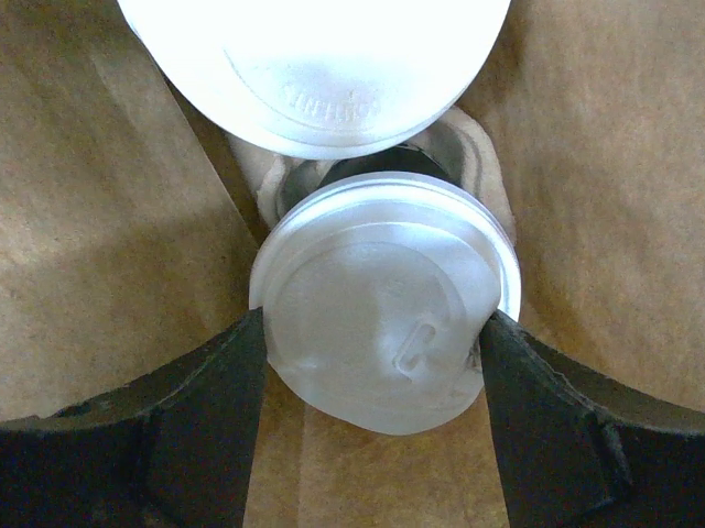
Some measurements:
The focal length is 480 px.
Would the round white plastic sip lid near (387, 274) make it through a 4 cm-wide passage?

no

